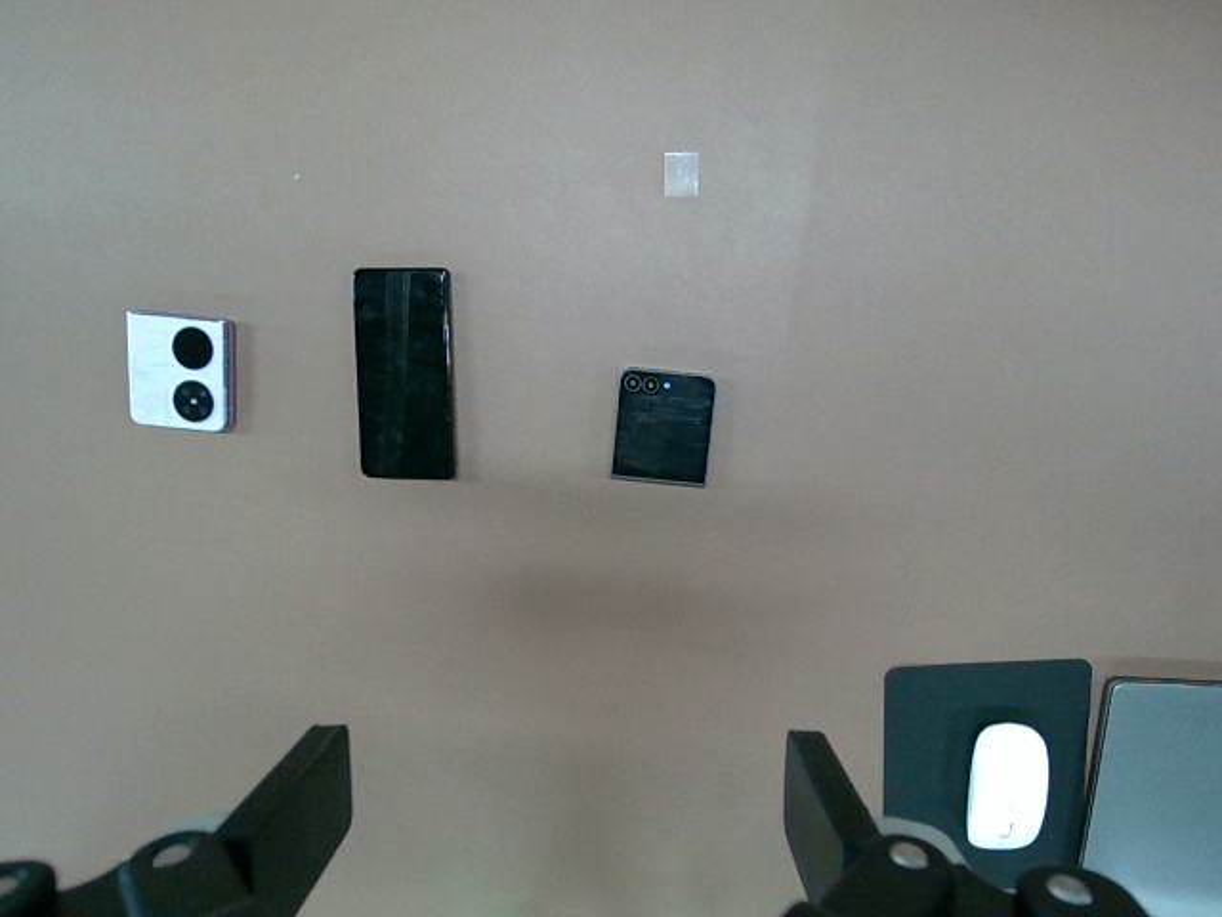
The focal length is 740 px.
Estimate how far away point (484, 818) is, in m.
0.629
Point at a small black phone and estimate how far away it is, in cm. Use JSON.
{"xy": [663, 426], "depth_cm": 55.5}
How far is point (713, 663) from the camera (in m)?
0.591
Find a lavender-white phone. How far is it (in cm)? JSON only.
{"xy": [182, 369], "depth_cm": 55.4}
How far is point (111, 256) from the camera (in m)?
0.549
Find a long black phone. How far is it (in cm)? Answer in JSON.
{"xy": [401, 373], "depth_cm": 55.2}
